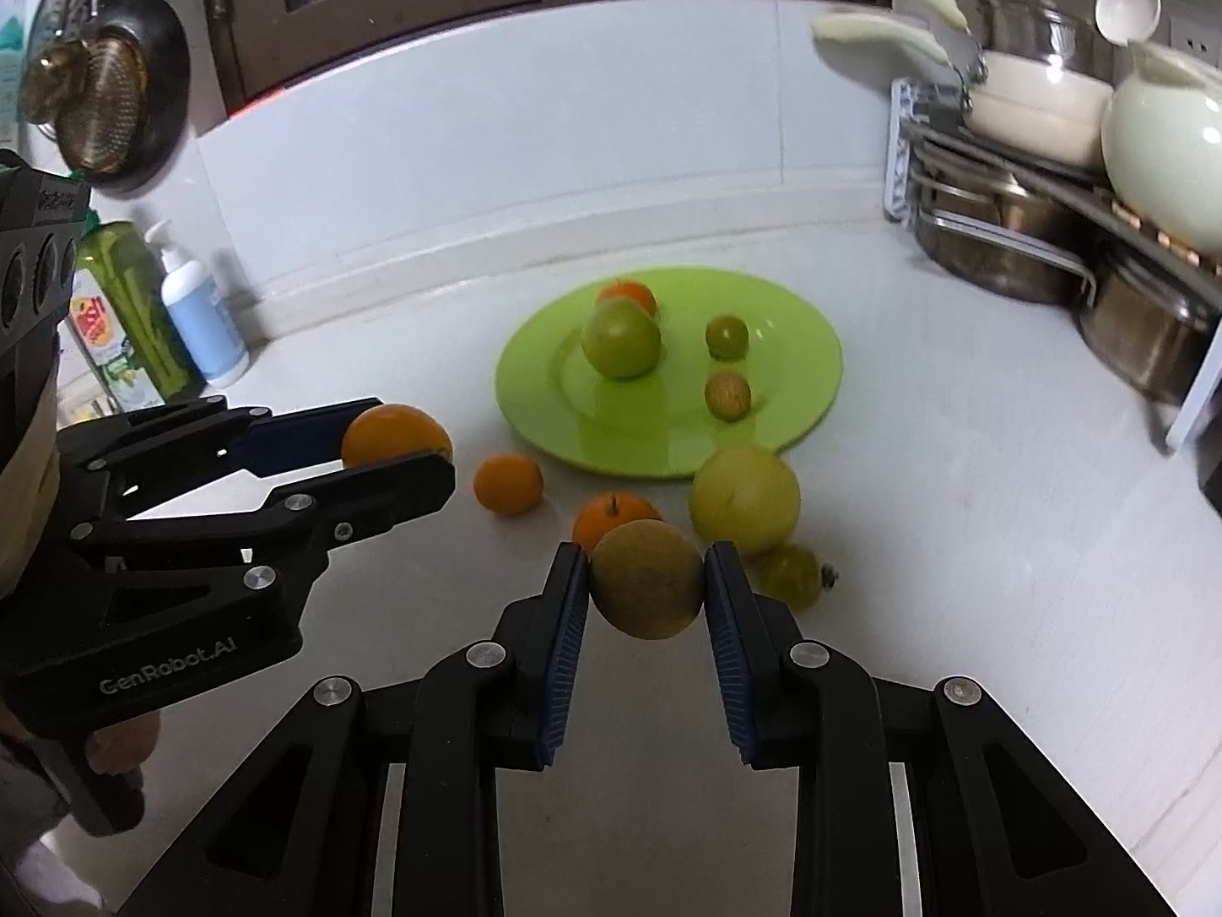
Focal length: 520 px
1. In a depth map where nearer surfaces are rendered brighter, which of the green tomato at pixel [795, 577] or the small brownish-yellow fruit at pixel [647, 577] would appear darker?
the green tomato
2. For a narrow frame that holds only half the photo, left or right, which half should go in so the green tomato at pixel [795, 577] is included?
right
